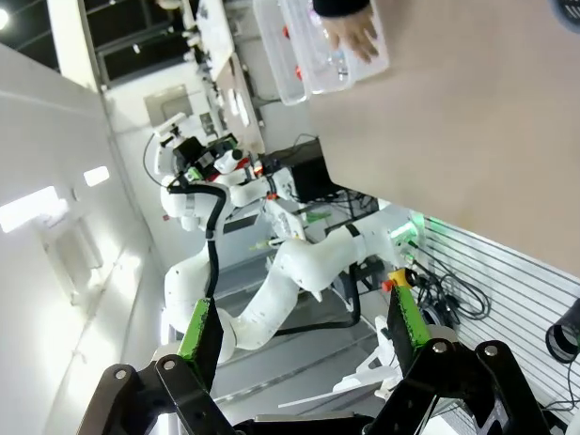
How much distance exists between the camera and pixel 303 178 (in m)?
2.06

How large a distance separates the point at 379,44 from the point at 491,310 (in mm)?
675

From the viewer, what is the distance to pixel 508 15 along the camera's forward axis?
0.998 ft

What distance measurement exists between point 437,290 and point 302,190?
4.173ft

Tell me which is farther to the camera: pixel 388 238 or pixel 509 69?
pixel 388 238

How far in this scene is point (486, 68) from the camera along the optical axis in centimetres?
38.0

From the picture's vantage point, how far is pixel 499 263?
2.189 ft

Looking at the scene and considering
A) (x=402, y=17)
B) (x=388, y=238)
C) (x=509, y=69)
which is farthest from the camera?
(x=388, y=238)

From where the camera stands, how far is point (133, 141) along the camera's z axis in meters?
5.22

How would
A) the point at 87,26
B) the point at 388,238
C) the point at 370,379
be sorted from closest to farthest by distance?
1. the point at 388,238
2. the point at 370,379
3. the point at 87,26

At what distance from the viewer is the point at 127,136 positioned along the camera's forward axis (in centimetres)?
517.1

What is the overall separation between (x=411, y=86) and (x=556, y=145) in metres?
0.30

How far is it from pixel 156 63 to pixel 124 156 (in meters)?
1.66

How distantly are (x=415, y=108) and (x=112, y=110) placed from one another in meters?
5.68

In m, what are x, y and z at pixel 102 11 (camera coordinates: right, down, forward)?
(-3.174, -3.503, 4.415)

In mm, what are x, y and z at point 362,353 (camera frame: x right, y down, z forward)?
(825, 1554, 3628)

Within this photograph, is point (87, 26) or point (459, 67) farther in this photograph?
point (87, 26)

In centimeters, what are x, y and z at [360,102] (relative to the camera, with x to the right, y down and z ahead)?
(16.2, -26.5, 74.6)

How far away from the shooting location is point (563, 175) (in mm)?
321

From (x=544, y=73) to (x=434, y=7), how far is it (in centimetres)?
20.6

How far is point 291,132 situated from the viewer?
3.12m

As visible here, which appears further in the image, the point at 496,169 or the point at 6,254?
the point at 6,254

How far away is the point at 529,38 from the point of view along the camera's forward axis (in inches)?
11.48
